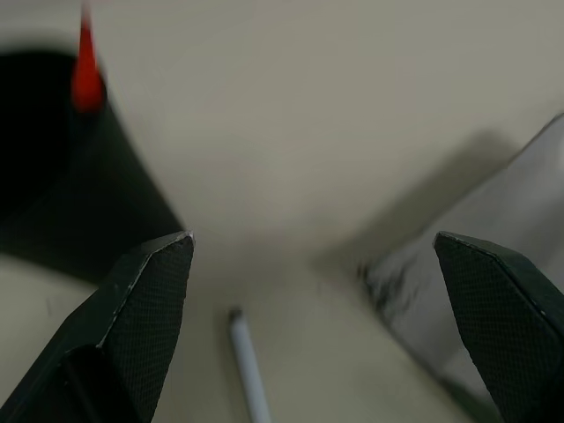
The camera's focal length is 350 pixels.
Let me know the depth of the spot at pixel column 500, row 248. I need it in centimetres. around 7.9 cm
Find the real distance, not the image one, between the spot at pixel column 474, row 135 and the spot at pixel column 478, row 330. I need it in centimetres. around 19.4 cm
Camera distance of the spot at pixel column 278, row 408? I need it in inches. around 6.6 in
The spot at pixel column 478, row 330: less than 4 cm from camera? no
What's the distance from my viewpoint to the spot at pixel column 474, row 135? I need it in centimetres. around 23.5 cm
